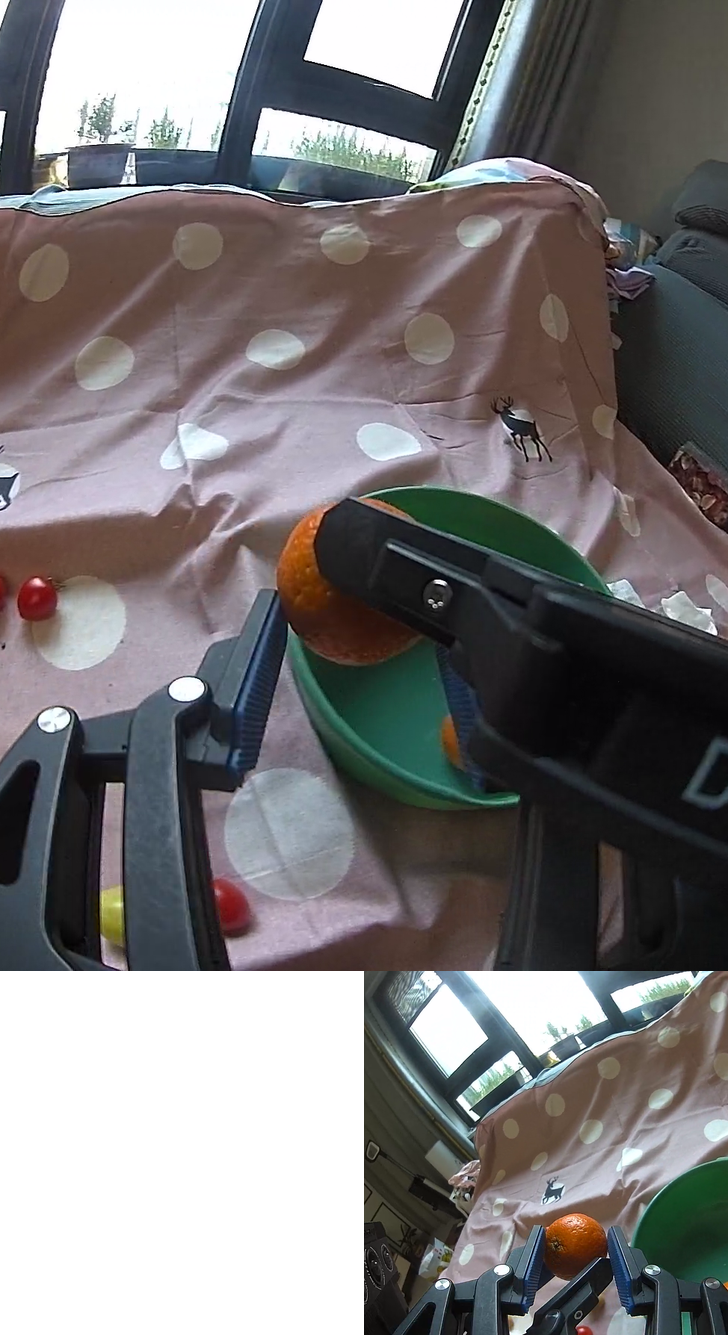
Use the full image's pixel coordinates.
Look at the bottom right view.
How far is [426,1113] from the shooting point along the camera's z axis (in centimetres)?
118.8

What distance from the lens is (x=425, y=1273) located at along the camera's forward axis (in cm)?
86.8

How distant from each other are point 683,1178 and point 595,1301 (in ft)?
0.613

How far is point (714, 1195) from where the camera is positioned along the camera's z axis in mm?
186

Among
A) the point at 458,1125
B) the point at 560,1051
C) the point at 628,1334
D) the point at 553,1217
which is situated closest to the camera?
the point at 628,1334

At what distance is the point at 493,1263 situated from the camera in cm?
40.9

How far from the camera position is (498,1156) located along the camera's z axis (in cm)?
76.5

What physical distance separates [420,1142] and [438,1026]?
852mm

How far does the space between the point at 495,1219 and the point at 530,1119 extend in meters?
0.333

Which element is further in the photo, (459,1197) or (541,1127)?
(459,1197)

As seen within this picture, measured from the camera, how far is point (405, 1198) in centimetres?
179.7

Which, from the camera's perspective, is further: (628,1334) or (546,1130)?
(546,1130)

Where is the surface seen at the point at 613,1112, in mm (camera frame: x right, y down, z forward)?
(169, -104, 499)

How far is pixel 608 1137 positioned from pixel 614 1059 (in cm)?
23.9

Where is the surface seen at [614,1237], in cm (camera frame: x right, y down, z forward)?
(3.5, 4.4, 9.8)

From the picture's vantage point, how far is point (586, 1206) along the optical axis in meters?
0.346

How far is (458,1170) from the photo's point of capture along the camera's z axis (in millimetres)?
1247

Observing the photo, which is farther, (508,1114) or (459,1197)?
(459,1197)

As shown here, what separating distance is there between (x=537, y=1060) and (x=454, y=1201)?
92.1 centimetres

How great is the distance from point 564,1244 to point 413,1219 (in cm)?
249.4

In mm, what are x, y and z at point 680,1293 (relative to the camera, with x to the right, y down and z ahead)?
(51, 54, 54)

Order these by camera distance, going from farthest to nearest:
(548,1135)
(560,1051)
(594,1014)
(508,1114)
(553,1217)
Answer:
(560,1051)
(594,1014)
(508,1114)
(548,1135)
(553,1217)

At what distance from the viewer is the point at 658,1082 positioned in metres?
0.445
